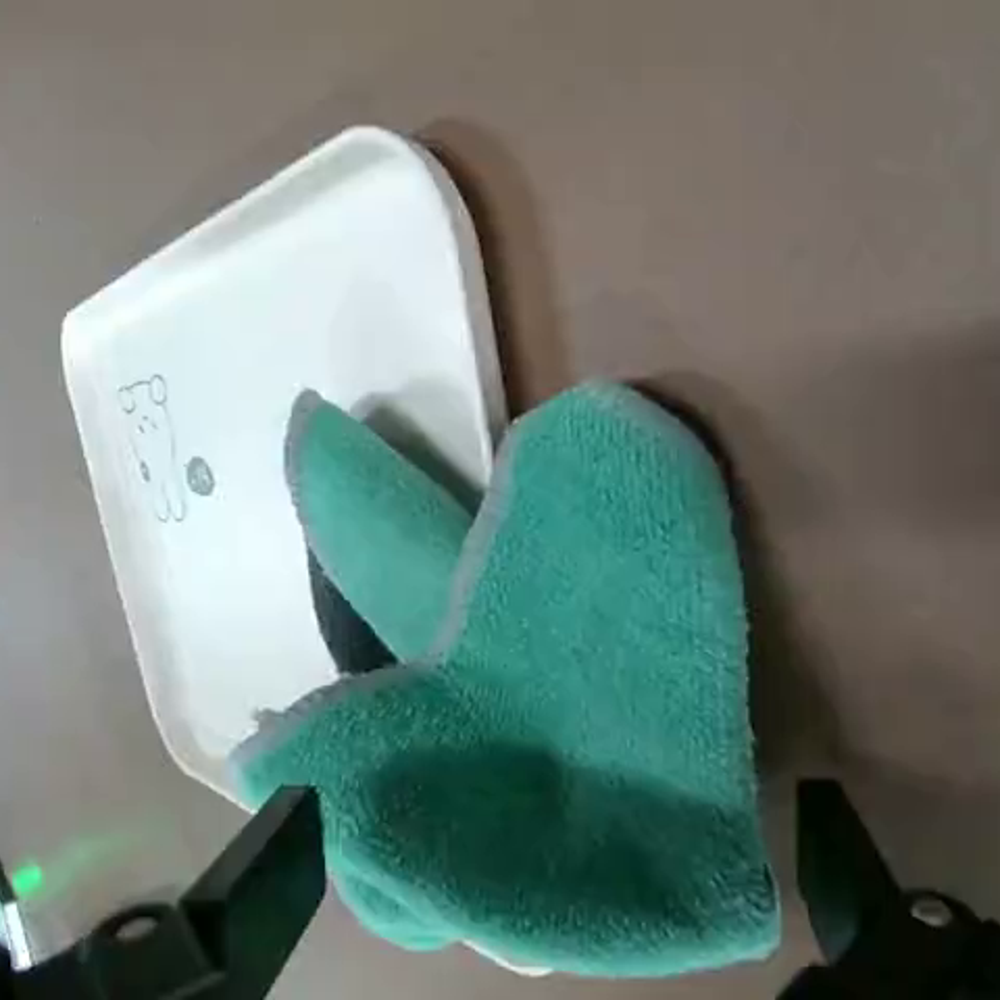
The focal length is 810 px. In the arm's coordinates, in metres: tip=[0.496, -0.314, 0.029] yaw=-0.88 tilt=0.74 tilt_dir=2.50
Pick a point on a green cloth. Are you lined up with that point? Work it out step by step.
Green cloth: at (538, 688)
Spot straight below the gripper: (566, 786)
Error right in the picture ≈ -0.007 m
Error up in the picture ≈ 0.018 m
Picture right, in the arm's axes = (cos(yaw), sin(yaw)) = (cos(-0.88), sin(-0.88)) = (0.637, -0.771)
Picture up, in the arm's axes = (-sin(yaw), cos(yaw)) = (0.771, 0.637)
Move = error right · picture right + error up · picture up = -0.007 · (0.637, -0.771) + 0.018 · (0.771, 0.637) = (0.009, 0.017) m
Target = tip + move = (0.496, -0.314) + (0.009, 0.017) = (0.505, -0.297) m
Distance to move = √(0.009² + 0.017²) = 0.019 m
Lined up (within 0.02 m)? 0.019 < 0.02, so yes
